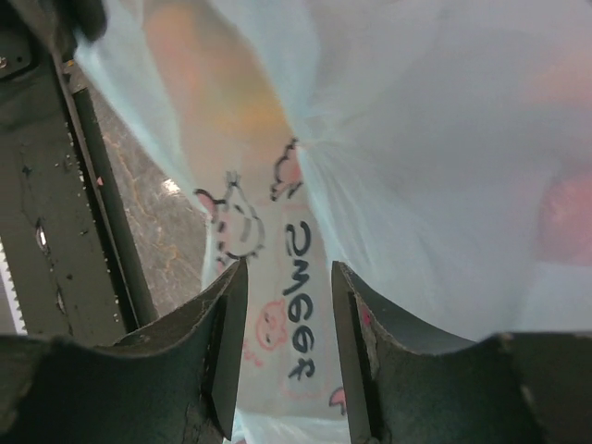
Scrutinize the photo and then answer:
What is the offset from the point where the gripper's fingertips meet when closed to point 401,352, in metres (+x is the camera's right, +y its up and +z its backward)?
(0.020, -0.001, 0.089)

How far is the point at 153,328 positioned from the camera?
0.278ft

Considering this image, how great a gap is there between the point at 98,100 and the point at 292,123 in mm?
226

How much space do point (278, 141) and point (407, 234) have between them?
0.12 meters

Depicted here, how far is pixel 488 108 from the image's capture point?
0.836 ft

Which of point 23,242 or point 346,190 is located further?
point 23,242

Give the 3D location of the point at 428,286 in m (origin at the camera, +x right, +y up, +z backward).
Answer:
(0.099, -0.047, -0.267)

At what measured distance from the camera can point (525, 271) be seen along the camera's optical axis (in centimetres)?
25.5

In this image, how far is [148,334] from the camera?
3.17 inches

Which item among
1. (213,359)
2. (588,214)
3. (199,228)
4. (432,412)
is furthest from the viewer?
(199,228)

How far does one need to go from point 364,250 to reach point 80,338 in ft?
1.02

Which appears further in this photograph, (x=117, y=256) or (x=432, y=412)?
(x=117, y=256)

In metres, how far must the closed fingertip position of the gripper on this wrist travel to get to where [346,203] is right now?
0.14

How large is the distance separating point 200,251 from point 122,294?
0.10m

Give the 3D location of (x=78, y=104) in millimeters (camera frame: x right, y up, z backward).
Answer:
(-236, 130, -391)

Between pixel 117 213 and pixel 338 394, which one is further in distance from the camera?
pixel 117 213

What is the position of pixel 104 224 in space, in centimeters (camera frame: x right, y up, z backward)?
(-19.9, -0.1, -37.8)

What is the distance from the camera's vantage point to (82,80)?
0.39 m

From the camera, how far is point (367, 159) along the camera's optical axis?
281 millimetres

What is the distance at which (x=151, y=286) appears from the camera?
0.36 metres

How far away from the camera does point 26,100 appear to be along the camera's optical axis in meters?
0.39

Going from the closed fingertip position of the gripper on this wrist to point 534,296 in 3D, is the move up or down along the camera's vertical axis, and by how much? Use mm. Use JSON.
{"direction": "down", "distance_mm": 31}

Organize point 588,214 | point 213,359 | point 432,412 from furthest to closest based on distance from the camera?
point 588,214
point 213,359
point 432,412

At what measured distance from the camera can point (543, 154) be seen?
24.9cm

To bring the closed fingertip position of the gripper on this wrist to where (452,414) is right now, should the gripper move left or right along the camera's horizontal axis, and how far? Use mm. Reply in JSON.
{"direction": "right", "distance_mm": 22}

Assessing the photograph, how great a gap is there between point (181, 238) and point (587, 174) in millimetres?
334

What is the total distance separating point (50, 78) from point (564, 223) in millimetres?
496
